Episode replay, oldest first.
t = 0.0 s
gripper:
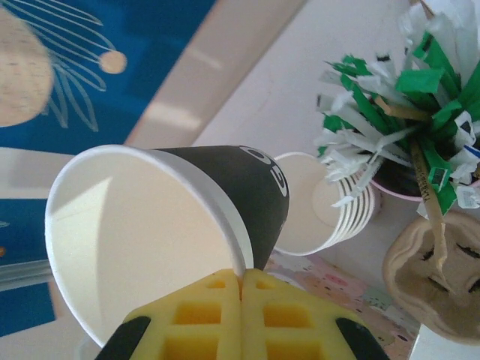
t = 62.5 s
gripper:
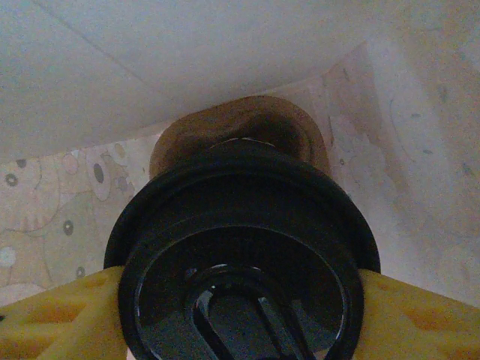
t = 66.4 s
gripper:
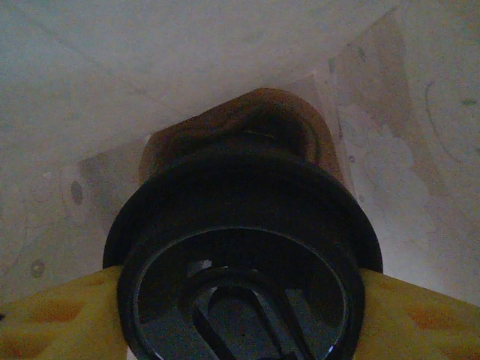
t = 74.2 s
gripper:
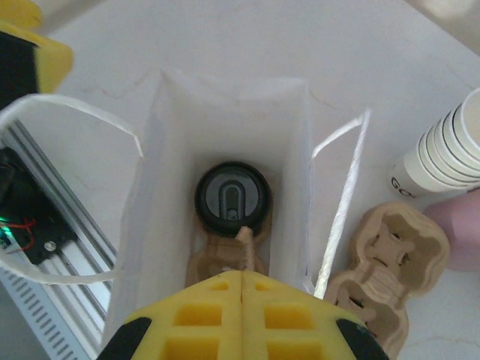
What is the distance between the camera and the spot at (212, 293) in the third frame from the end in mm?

74 mm.

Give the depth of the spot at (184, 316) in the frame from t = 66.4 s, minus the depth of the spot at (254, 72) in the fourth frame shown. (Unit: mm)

-444 mm.

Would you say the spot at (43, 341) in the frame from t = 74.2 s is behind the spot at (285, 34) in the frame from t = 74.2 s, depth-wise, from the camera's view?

No.

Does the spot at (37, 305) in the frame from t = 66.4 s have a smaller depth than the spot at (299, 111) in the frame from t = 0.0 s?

Yes.

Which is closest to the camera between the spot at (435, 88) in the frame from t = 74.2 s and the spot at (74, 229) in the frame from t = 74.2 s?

The spot at (74, 229) in the frame from t = 74.2 s.

